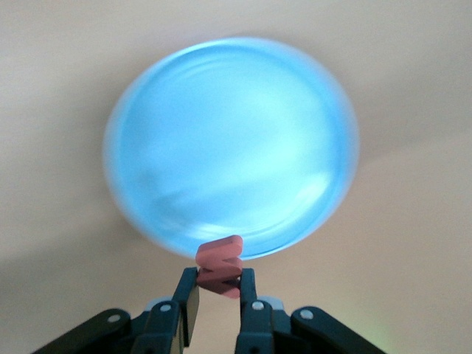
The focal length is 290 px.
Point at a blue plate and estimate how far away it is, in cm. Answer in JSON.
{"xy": [231, 139], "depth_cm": 24.4}
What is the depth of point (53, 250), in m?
0.291
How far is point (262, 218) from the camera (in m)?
0.282
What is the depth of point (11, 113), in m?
0.226
